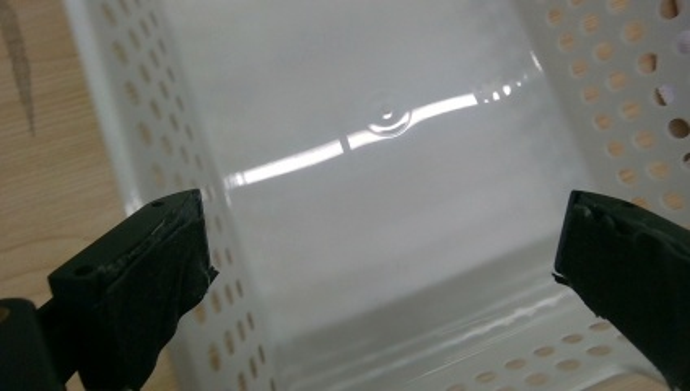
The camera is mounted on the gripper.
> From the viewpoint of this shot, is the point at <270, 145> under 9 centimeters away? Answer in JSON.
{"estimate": false}
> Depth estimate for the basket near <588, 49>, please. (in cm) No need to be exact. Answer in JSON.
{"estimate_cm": 17}
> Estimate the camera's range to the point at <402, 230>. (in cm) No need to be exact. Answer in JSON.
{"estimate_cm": 18}
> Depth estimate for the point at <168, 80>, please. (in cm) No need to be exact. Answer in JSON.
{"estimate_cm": 16}
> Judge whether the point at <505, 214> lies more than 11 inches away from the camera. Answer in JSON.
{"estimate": false}
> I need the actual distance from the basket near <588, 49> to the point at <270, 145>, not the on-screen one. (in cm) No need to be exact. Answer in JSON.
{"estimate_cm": 17}
